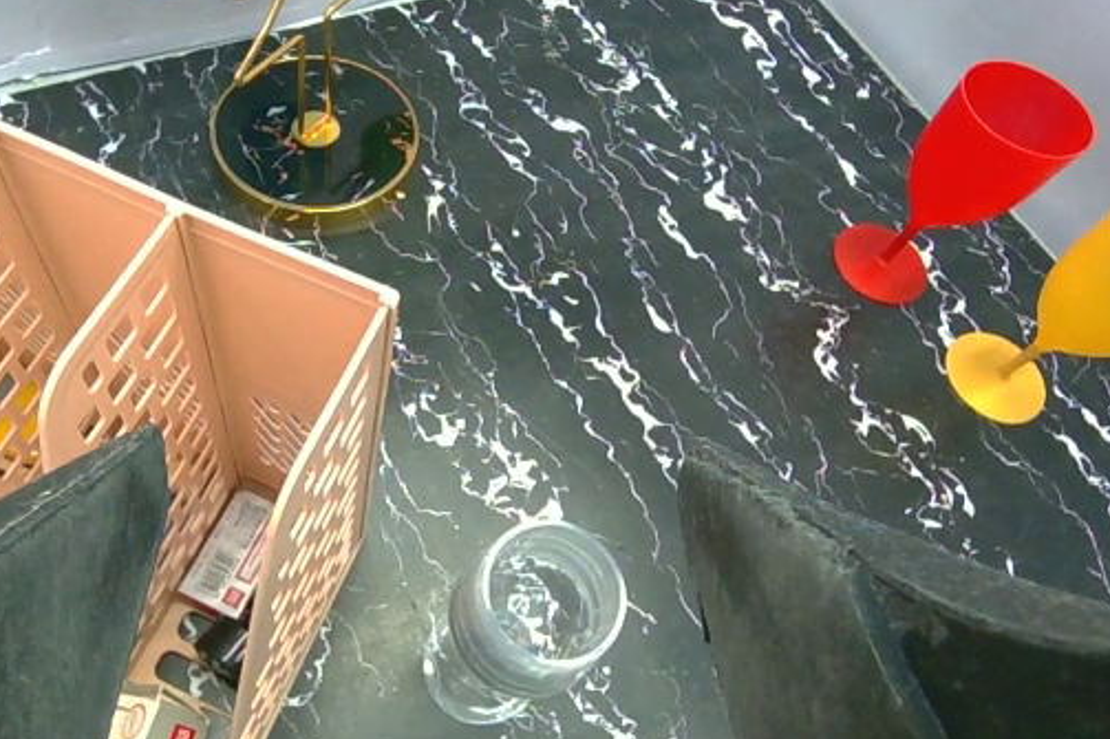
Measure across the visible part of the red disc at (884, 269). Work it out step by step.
Real size ≈ 7.3 cm
Endpoints: (846, 230), (914, 299)
Size in pixels = sqrt((914 - 846)^2 + (299 - 230)^2) = 97 px
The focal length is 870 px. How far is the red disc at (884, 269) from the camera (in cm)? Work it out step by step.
Depth = focal length * real size / size in pixels = 870 * 7.3 / 97 = 65.5 cm
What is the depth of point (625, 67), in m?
0.75
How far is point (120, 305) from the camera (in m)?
0.28
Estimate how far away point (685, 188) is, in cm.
68.5
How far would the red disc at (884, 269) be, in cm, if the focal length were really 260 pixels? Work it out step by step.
Depth = focal length * real size / size in pixels = 260 * 7.3 / 97 = 19.6 cm
